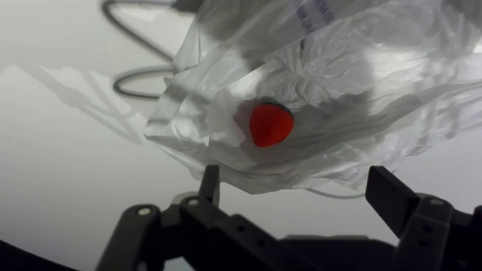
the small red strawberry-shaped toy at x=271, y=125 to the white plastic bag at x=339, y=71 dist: 83 millimetres
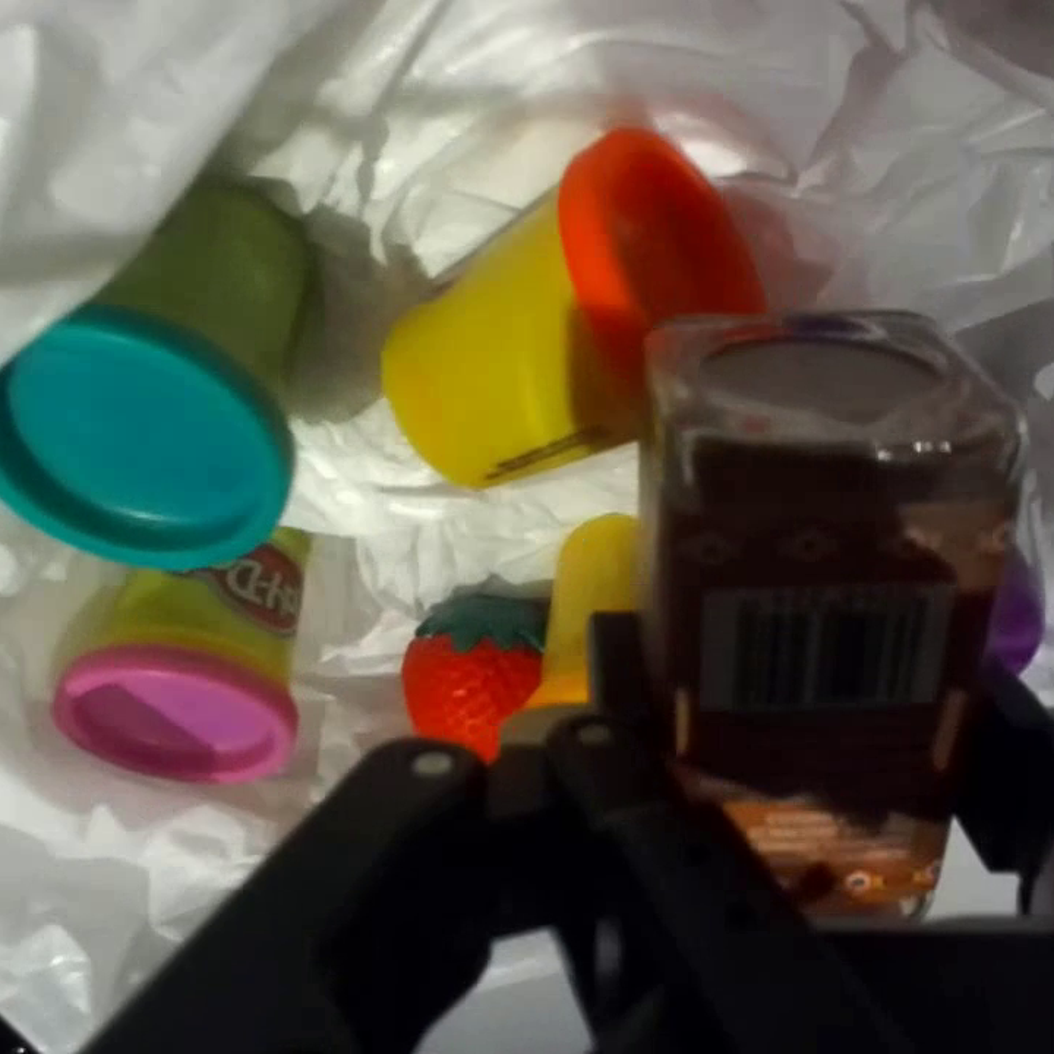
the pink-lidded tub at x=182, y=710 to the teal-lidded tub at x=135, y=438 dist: 83 millimetres
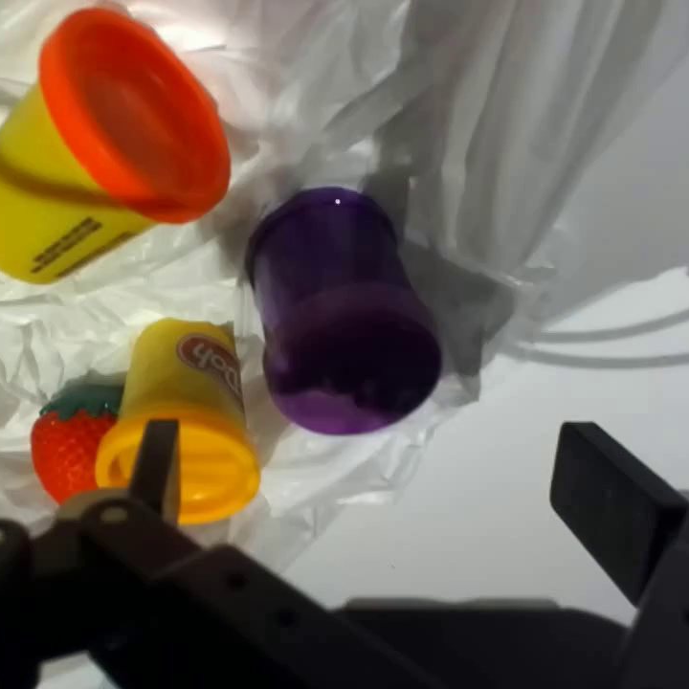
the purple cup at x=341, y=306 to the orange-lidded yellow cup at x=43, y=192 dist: 71 millimetres
